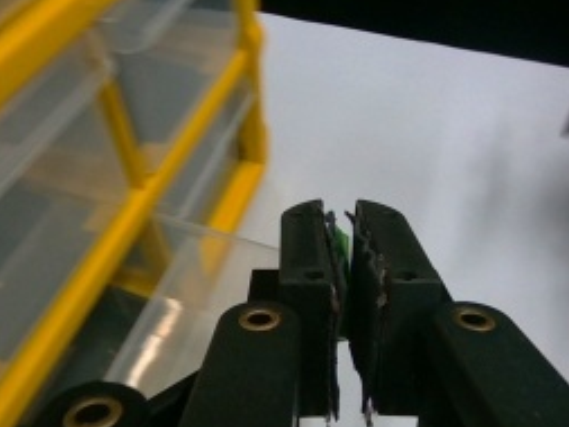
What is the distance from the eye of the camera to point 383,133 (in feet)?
1.40

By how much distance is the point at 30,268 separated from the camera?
6.81 inches

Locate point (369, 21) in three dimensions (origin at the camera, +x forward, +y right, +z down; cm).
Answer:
(60.8, 10.6, -23.8)

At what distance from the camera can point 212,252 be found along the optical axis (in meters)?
0.24

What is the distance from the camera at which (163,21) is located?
183 mm

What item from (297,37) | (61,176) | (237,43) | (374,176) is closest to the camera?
(61,176)

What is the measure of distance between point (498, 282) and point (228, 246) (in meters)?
0.20

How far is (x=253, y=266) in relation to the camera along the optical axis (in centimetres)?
23.6

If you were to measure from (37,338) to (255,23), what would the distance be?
0.695 ft

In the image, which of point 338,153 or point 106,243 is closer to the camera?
point 106,243

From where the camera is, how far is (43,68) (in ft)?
0.49

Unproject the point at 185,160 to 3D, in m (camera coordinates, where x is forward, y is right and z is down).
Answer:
(0.255, -0.051, -0.027)

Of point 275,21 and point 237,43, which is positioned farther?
point 275,21

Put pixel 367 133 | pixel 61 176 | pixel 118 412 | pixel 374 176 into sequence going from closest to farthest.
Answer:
pixel 118 412, pixel 61 176, pixel 374 176, pixel 367 133

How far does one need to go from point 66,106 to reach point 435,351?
136mm

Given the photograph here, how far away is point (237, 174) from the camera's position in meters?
0.36

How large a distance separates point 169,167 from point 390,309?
184 mm

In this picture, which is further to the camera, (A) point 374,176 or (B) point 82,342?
(A) point 374,176

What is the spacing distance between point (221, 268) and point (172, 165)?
2.26 inches

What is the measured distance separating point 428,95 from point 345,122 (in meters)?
0.09

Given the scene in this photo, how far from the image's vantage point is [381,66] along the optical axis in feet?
1.61

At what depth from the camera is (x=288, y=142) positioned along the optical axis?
42.1 cm

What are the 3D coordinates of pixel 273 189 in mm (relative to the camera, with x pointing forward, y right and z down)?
(386, -9, -18)
